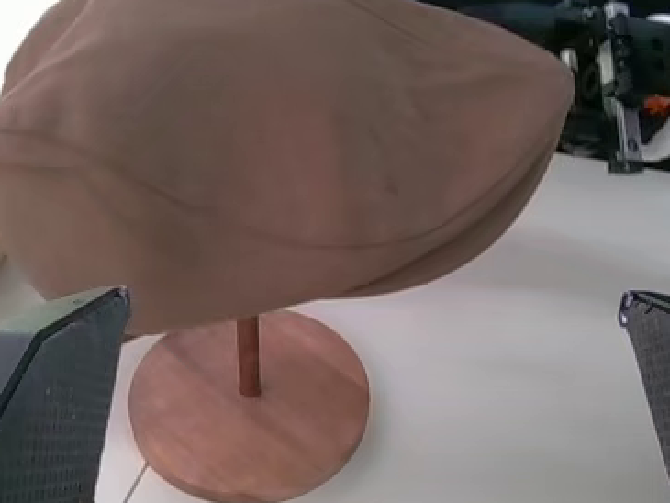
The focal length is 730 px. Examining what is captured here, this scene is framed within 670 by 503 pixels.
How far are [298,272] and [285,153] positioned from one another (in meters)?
0.040

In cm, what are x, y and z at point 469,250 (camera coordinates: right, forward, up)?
(4.8, 26.4, 0.0)

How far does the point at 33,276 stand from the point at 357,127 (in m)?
0.125

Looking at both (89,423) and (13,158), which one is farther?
(13,158)

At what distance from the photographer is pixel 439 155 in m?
0.254

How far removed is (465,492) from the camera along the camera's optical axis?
0.374 m

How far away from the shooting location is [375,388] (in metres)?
0.423

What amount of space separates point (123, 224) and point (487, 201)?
124mm

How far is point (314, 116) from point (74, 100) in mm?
78

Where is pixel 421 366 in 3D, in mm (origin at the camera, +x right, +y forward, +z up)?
(52, 440, -70)

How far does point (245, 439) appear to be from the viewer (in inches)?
14.79

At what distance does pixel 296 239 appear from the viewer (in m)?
0.241

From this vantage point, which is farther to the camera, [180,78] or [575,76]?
[575,76]

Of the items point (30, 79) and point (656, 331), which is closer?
point (656, 331)

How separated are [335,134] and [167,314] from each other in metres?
0.083

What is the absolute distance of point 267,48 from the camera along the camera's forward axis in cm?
24.3

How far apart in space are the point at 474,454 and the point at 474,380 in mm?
53

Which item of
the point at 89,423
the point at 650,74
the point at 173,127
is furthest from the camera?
the point at 650,74

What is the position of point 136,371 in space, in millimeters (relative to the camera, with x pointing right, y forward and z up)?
(-112, 404, -68)

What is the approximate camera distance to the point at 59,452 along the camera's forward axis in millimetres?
77

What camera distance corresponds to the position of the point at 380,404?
415 mm

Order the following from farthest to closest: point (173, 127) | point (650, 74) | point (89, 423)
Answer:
point (650, 74)
point (173, 127)
point (89, 423)

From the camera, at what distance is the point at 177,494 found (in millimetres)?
360
